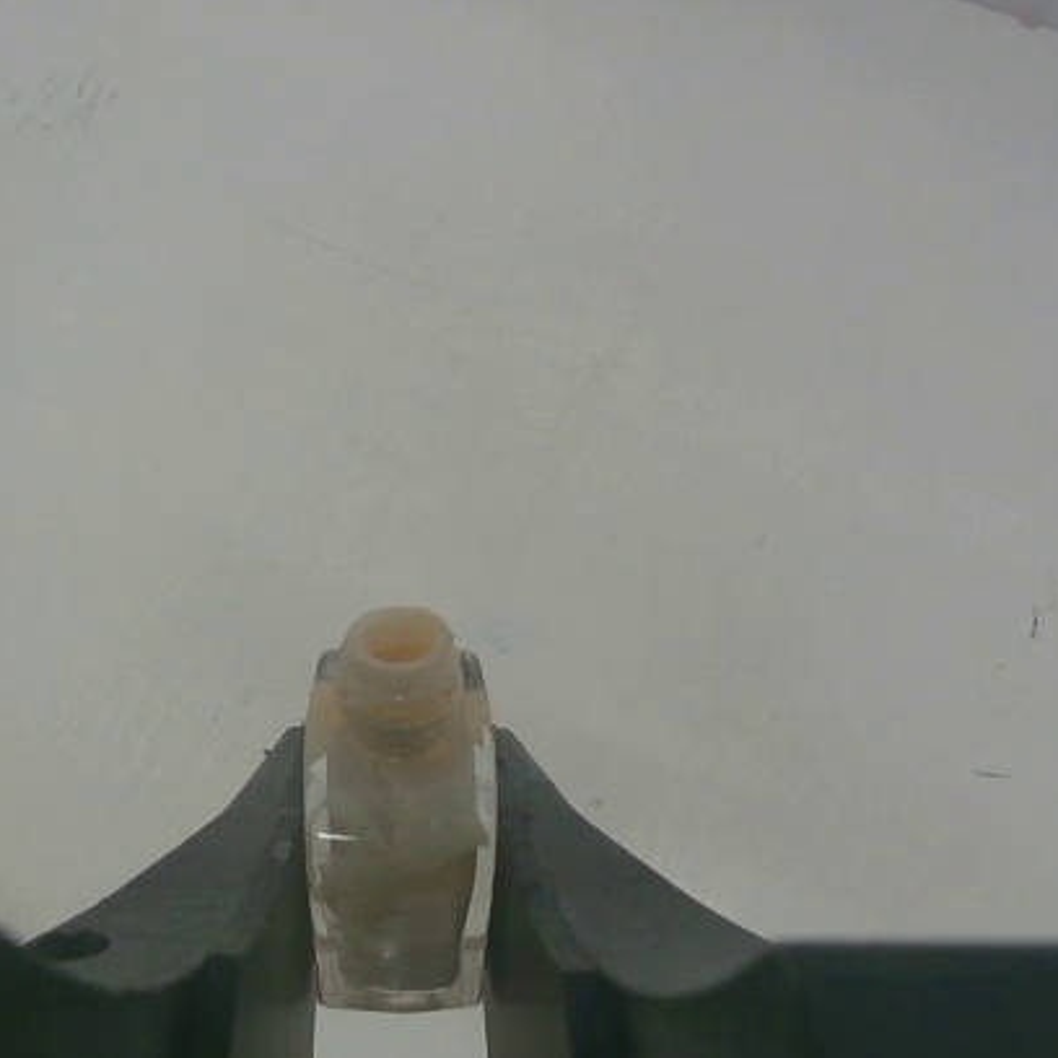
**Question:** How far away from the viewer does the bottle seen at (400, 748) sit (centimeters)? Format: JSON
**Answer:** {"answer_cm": 10.9}

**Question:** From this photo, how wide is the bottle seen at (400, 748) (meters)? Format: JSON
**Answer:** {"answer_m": 0.020}

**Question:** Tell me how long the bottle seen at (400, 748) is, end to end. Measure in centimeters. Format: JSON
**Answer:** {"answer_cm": 4.5}

